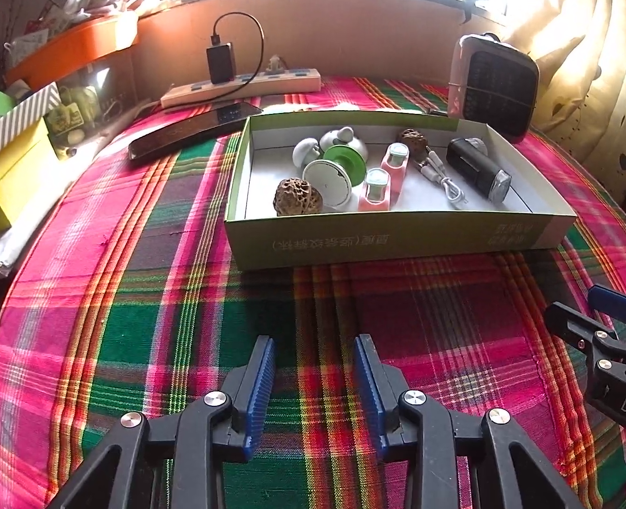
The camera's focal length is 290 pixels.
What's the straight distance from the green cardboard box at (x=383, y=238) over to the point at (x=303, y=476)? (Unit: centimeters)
Taking depth into account, the green cardboard box at (x=383, y=238) and the point at (x=303, y=476) are 11.6 cm apart.
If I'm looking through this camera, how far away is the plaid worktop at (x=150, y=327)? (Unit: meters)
Relative to the camera, the plaid worktop at (x=150, y=327) sits at a depth of 0.132 m.
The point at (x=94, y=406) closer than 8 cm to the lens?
No.
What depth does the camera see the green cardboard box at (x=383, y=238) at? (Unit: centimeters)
Relative to the camera, the green cardboard box at (x=383, y=238) sits at a depth of 14.2 cm.
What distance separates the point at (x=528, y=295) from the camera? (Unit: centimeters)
The point at (x=528, y=295) appears at a camera distance of 14.1 cm.
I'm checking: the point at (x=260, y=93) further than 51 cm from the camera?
No.
